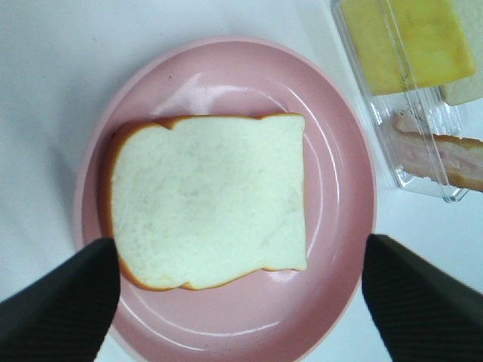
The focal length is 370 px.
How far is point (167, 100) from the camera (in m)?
0.219
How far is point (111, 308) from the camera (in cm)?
11.2
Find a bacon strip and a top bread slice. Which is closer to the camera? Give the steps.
Bacon strip: pixel (460, 154), depth ≈ 27.4 cm
Top bread slice: pixel (201, 195), depth ≈ 21.2 cm
Depths: 21.2 < 27.4
Closer to the camera: top bread slice
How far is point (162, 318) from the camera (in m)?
0.221
